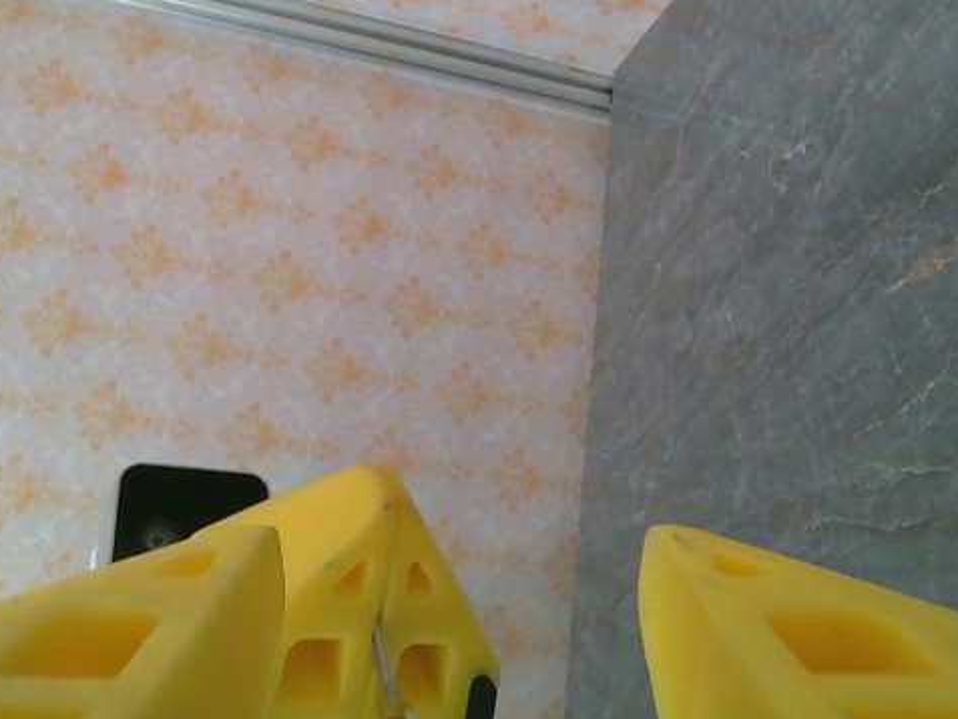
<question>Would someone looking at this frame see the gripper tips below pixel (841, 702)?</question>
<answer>No.</answer>
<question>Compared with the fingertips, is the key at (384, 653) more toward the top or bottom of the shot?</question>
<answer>Bottom.</answer>
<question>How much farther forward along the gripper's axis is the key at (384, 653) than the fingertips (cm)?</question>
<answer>1.6 centimeters.</answer>
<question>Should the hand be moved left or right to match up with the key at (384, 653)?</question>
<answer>Left.</answer>
